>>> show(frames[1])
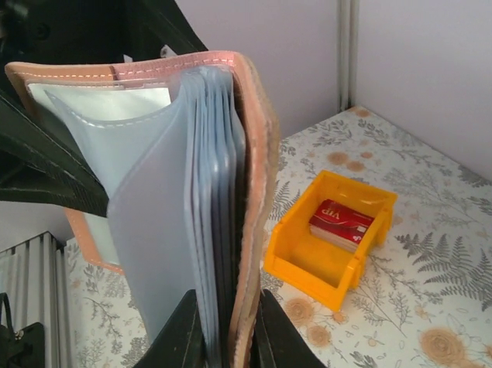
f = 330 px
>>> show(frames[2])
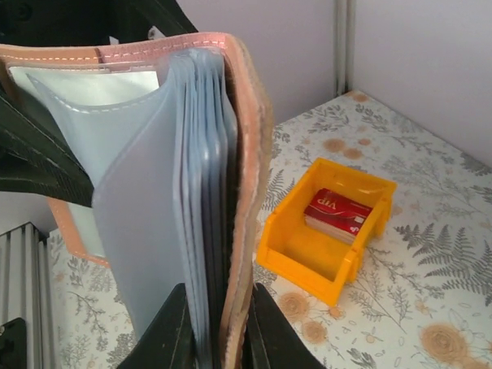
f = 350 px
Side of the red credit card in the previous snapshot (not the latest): right.
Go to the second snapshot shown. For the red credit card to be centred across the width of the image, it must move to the left.
